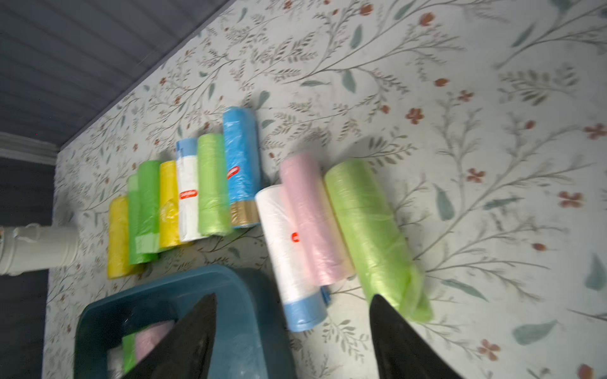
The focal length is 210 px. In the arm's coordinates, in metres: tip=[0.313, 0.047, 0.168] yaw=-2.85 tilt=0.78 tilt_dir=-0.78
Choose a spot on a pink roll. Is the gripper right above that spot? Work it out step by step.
Pink roll: at (327, 257)
Going straight down, the gripper lands at: (348, 270)
Gap right in the picture: about -0.018 m
Gap up in the picture: about 0.011 m
Picture right, in the arm's axes = (cos(yaw), sin(yaw)) = (cos(-2.85), sin(-2.85)) = (-0.958, -0.287)
Picture up, in the arm's axes = (-sin(yaw), cos(yaw)) = (0.287, -0.958)
Move = gap right * picture right + gap up * picture up = -0.018 * (-0.958, -0.287) + 0.011 * (0.287, -0.958) = (0.020, -0.005) m
New position = tip + move = (0.313, 0.047) + (0.020, -0.005) = (0.333, 0.042) m
Distance to move = sqrt(0.020^2 + (-0.005)^2) = 0.021 m
Lined up (within 0.02 m)? 0.021 >= 0.02, so no
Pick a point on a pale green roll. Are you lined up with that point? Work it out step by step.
Pale green roll: at (148, 172)
Going straight down, the gripper lands at: (348, 270)
Gap right in the picture: about -0.332 m
Gap up in the picture: about 0.123 m
Picture right, in the arm's axes = (cos(yaw), sin(yaw)) = (cos(-2.85), sin(-2.85)) = (-0.958, -0.287)
Picture up, in the arm's axes = (-sin(yaw), cos(yaw)) = (0.287, -0.958)
Move = gap right * picture right + gap up * picture up = -0.332 * (-0.958, -0.287) + 0.123 * (0.287, -0.958) = (0.353, -0.023) m
New position = tip + move = (0.313, 0.047) + (0.353, -0.023) = (0.666, 0.024) m
Distance to move = sqrt(0.353^2 + (-0.023)^2) = 0.354 m
Lined up (within 0.02 m)? 0.354 >= 0.02, so no
